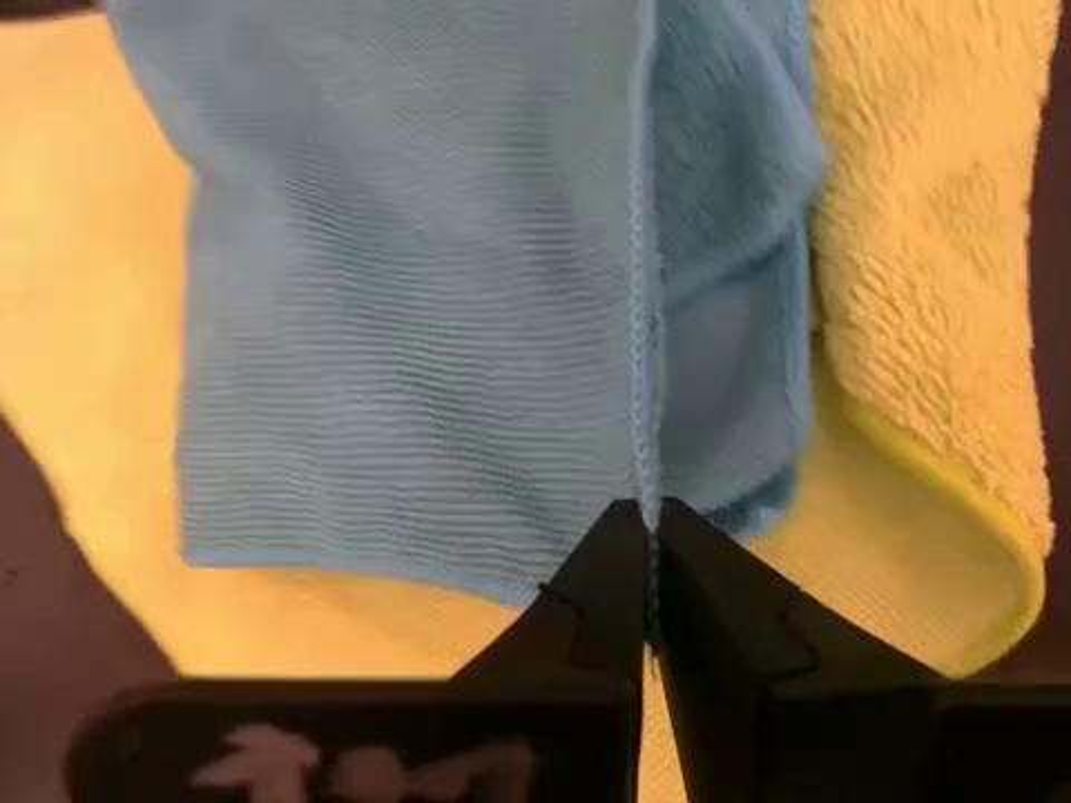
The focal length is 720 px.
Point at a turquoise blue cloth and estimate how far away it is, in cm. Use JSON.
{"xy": [509, 175], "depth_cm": 14.3}
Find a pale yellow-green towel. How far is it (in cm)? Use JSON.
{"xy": [27, 179], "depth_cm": 19.9}
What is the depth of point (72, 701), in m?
0.20
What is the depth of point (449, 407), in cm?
14.2
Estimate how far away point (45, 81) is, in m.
0.20
